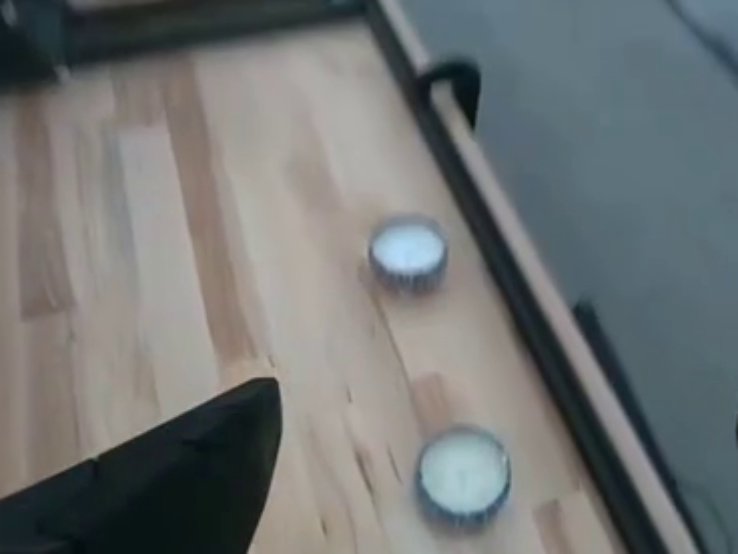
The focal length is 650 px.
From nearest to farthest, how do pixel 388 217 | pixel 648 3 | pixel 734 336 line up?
pixel 388 217 < pixel 734 336 < pixel 648 3

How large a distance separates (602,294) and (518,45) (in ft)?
3.216

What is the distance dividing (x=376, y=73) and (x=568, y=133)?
1.330m

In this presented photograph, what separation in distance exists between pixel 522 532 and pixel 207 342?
10.61 inches

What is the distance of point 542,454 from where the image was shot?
0.448 m

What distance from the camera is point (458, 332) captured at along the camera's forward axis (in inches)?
20.00

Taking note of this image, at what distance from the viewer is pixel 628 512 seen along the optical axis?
1.349 feet

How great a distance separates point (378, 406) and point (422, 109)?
0.307 metres

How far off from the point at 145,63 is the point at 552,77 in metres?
1.598

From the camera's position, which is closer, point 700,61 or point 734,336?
point 734,336

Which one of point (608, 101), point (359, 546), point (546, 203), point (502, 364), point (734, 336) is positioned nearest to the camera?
point (359, 546)

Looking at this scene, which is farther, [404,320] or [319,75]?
[319,75]

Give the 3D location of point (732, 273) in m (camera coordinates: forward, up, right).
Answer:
(1.575, 0.009, 0.937)

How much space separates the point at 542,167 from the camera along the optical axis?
1789 millimetres

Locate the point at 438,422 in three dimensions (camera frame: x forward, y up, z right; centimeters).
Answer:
(46.6, -10.5, 5.1)

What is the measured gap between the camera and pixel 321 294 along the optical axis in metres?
0.533

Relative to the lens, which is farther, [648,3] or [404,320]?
[648,3]

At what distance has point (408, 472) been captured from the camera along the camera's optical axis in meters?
0.446

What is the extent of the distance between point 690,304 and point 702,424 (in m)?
0.322

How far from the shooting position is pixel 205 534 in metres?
0.084

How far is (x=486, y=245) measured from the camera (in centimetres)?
54.4

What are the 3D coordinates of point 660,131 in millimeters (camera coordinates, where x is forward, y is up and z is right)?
(1874, 438, 876)

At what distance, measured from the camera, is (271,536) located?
0.427 meters
